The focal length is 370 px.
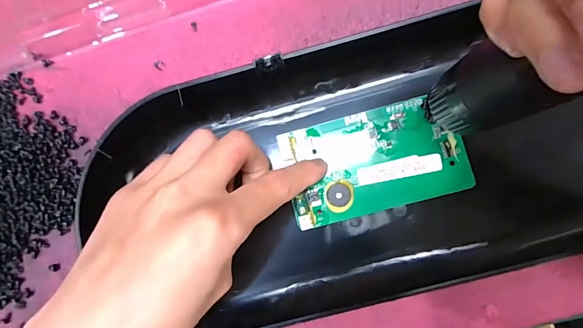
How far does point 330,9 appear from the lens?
0.804 ft

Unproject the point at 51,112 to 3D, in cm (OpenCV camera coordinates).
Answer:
(-16.1, -3.5, 24.7)

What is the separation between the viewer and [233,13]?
0.248m

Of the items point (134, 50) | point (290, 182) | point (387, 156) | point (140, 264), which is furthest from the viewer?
point (134, 50)

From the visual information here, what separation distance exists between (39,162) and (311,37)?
0.195 m

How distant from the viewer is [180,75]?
0.810 ft

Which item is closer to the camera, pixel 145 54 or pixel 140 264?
pixel 140 264

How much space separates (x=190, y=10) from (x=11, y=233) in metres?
0.185

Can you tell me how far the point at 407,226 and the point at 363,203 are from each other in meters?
0.058

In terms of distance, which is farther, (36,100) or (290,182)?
(36,100)

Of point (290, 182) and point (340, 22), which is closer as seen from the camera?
point (290, 182)

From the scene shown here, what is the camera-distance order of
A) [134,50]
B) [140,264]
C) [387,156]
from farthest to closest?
[134,50], [387,156], [140,264]

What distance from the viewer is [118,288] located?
0.155 metres

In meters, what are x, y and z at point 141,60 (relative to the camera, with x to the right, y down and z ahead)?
(-0.101, -0.069, 0.248)

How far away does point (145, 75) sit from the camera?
0.248 metres

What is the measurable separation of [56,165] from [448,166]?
0.248 m

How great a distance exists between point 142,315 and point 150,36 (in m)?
0.181

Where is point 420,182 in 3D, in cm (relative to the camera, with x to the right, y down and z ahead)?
(7.7, 1.1, 22.4)

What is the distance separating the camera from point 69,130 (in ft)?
0.801

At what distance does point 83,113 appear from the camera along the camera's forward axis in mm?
247

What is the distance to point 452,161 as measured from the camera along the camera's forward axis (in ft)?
0.729

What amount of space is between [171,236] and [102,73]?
5.93 inches

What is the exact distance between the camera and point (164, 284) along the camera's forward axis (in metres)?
0.157
